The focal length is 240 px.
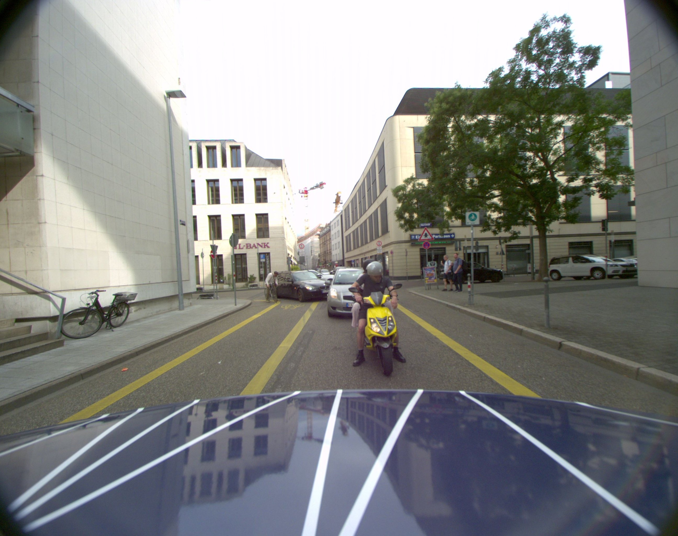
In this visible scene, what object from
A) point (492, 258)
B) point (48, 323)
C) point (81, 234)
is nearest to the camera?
point (48, 323)

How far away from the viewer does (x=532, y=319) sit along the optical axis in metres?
6.07

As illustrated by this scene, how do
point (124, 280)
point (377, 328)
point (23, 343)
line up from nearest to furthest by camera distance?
point (377, 328), point (23, 343), point (124, 280)

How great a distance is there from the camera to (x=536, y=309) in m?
7.09

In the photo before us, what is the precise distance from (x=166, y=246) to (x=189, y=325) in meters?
3.69

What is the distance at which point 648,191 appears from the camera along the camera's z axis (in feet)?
27.7

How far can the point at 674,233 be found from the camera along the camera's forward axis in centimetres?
783

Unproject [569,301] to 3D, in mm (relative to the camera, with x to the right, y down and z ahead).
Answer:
(7555, 1000, 7850)

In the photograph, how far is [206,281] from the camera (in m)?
24.3

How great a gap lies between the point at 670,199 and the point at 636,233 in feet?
4.36

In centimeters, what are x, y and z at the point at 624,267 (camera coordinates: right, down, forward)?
(1560, -18, 1308)

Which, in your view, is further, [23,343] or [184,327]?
[184,327]

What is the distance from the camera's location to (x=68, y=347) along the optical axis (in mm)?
5377

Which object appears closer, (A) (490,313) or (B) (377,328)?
(B) (377,328)

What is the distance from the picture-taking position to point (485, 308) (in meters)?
7.83

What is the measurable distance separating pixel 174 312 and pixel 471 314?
1093cm

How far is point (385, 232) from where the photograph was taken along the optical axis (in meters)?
29.4

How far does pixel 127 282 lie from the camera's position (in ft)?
23.8

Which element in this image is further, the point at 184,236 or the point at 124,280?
the point at 184,236

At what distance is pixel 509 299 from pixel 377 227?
1017 inches

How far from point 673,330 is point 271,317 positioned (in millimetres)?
9744

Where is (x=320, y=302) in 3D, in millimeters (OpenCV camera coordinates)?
(-985, 1519, 11556)

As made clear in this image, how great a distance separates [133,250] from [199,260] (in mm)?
18313
